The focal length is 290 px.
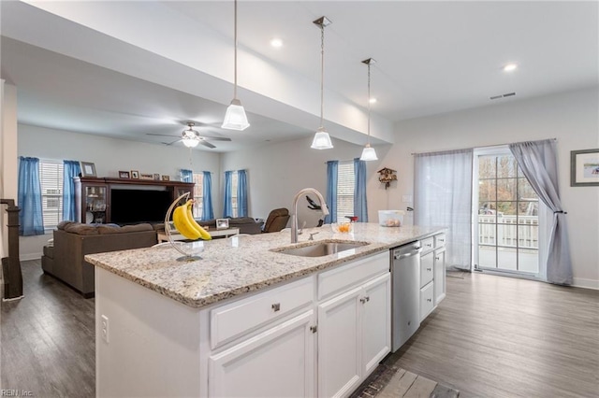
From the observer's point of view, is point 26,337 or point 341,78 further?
point 341,78

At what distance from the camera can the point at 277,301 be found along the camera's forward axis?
1.25m

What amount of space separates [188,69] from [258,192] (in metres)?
5.81

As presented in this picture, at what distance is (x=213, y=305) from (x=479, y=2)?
2.82 metres

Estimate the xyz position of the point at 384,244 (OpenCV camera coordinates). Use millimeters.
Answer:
(627, 336, 2152)

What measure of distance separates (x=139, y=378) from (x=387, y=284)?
1.60 m

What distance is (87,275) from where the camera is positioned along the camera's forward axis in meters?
3.59

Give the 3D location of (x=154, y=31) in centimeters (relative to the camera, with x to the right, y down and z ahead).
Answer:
(-108, -125, 217)

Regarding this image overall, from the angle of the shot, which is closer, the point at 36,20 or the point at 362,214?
the point at 36,20

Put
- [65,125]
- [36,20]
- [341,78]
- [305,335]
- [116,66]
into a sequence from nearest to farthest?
[305,335]
[36,20]
[116,66]
[341,78]
[65,125]

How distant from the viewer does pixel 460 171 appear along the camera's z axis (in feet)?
15.9

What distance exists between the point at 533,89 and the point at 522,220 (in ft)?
6.39

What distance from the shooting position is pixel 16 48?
2.74m

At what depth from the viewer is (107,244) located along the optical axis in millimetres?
3787

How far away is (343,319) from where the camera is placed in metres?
1.67

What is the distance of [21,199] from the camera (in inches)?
228

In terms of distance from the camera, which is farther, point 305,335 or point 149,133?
point 149,133

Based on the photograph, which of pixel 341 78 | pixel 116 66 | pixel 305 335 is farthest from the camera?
pixel 341 78

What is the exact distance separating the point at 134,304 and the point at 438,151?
509 cm

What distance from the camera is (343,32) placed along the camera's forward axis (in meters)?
2.64

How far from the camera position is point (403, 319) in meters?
2.33

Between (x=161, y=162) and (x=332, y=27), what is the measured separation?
265 inches

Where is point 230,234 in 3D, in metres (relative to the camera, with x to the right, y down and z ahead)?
(-1.35, 0.71, 5.70)
